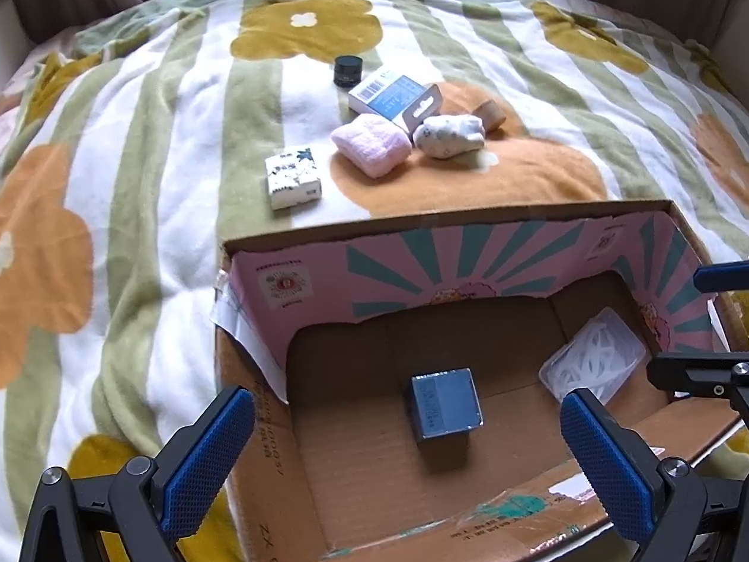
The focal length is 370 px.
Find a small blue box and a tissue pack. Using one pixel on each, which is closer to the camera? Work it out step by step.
Small blue box: pixel (446, 404), depth ≈ 22.0 cm
Tissue pack: pixel (293, 177), depth ≈ 31.1 cm
Depths: 22.0 < 31.1
Closer to the camera: small blue box
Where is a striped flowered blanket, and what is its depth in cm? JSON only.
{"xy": [112, 190], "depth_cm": 28.3}
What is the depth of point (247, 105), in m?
0.367
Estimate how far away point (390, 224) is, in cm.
19.3
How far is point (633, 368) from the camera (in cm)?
26.1
